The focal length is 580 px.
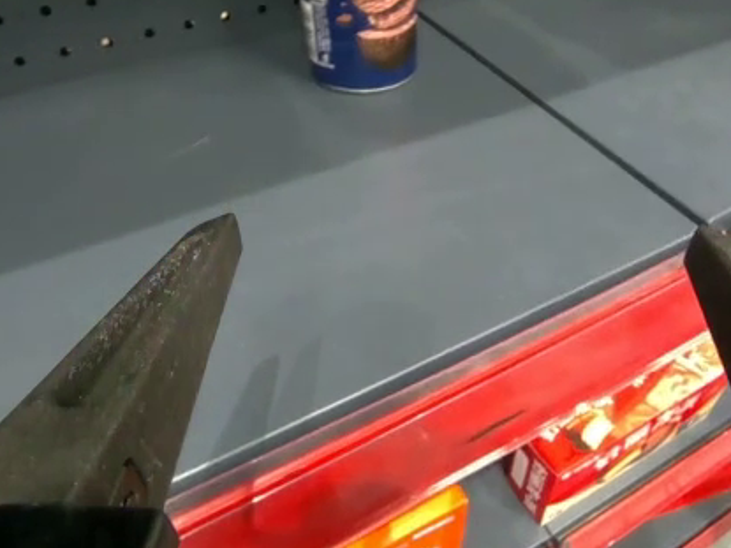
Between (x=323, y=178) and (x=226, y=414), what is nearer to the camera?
(x=226, y=414)

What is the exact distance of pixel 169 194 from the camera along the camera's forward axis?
27.1 centimetres

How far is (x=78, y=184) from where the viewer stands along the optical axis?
0.279 m

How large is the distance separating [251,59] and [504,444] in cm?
26.7

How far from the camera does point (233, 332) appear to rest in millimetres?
219

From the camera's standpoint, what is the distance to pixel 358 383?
0.201 meters

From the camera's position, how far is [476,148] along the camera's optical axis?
289 millimetres

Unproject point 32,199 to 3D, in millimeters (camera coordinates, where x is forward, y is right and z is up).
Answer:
(273, -148, 33)

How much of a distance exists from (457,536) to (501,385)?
29.3cm

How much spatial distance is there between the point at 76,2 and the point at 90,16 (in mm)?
10

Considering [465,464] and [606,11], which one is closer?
[465,464]

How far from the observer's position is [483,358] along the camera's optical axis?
19.8 centimetres

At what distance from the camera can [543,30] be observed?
0.369m

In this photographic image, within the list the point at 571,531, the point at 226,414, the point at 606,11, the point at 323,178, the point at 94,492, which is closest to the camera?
the point at 94,492

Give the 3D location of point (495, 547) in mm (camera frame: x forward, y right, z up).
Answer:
(533, 122, -254)

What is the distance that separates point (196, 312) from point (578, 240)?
18.5 centimetres

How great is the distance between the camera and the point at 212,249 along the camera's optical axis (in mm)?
116

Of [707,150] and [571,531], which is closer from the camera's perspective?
[707,150]

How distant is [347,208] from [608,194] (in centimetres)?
12.2

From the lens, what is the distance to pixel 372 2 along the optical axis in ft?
0.998

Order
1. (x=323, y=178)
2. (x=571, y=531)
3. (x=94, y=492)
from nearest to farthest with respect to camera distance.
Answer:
(x=94, y=492), (x=323, y=178), (x=571, y=531)

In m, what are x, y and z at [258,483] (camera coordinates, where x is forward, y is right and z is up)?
(0.185, -0.033, -0.065)

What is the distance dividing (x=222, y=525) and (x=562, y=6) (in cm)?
38.3
